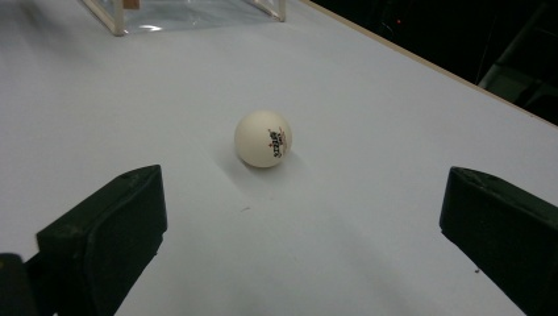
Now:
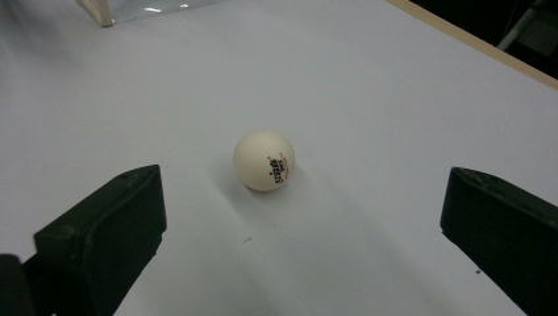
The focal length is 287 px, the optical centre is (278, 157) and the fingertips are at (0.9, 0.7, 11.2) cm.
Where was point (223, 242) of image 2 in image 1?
[222, 209]
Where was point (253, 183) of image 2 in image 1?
[251, 159]
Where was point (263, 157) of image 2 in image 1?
[263, 131]
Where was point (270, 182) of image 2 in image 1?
[268, 156]
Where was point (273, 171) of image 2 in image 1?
[272, 143]
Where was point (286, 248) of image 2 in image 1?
[282, 217]
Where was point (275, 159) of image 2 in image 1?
[275, 132]
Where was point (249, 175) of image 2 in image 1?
[248, 151]
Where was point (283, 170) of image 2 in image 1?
[282, 144]
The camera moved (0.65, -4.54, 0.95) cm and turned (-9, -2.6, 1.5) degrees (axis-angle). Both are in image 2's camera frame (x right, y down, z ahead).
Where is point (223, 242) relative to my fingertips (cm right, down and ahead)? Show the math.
Match in image 1: (222, 209)
Lens distortion: small
Corrected for the turn = (222, 209) rotated by (9, 2.6, -1.5) degrees = (237, 164)
Parallax in y = 164 - 242 = -78 px
Pixels from centre = 164 - 157 = 7 px
Depth = (focal length * move down - pixels from centre * move ahead) / parallax = (287 * (-4.54) - 7 * 0.95) / (-78) = (-1302.98 - 6.65) / (-78) = -1309.63 / (-78) = 16.8 cm
Right of the camera = (x - centre x) * depth / focal length = (223 - 278) * 16.8 / 287 = -3.2 cm
Down from the camera = (y - centre y) * depth / focal length = (242 - 157) * 16.8 / 287 = 5.0 cm
Offset = (right, down, depth) - fingertips = (-3.2, 5.0, 16.8) - (0.9, 0.7, 11.2) = (-4.1, 4.3, 5.6) cm
Between the fingers? no
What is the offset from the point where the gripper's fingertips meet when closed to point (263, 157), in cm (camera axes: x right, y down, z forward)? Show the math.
Match in image 1: (263, 131)
Lens distortion: small
Corrected for the turn = (263, 131) rotated by (9, 2.6, -1.5) degrees = (275, 85)
Parallax in y = 85 - 157 = -72 px
Pixels from centre = 85 - 157 = -72 px
Depth = (focal length * move down - pixels from centre * move ahead) / parallax = (287 * (-4.54) - (-72) * 0.95) / (-72) = (-1302.98 - (-68.4)) / (-72) = -1234.58 / (-72) = 17.1 cm
Right of the camera = (x - centre x) * depth / focal length = (263 - 278) * 17.1 / 287 = -0.9 cm
Down from the camera = (y - centre y) * depth / focal length = (157 - 157) * 17.1 / 287 = 0.0 cm
Offset = (right, down, depth) - fingertips = (-0.9, 0.0, 17.1) - (0.9, 0.7, 11.2) = (-1.8, -0.7, 5.9) cm
Between the fingers? no
